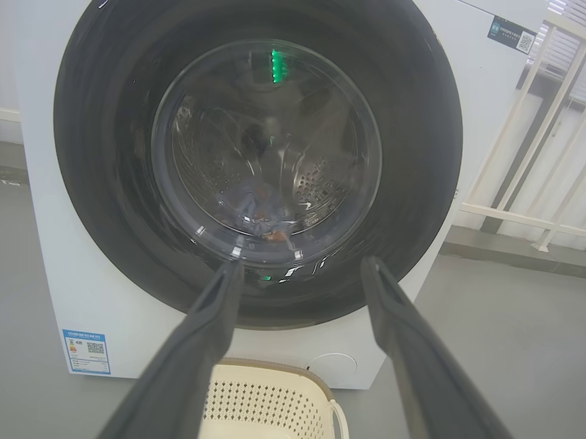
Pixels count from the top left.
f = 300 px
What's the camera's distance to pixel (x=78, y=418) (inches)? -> Roughly 19.3 in
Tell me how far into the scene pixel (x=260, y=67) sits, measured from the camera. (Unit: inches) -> Roughly 13.9 in
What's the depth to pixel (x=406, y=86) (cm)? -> Roughly 33.1 cm
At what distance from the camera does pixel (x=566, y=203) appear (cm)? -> Roughly 143.4 cm
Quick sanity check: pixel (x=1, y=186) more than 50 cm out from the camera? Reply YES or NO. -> YES
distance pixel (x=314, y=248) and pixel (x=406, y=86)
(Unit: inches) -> Roughly 10.0 in
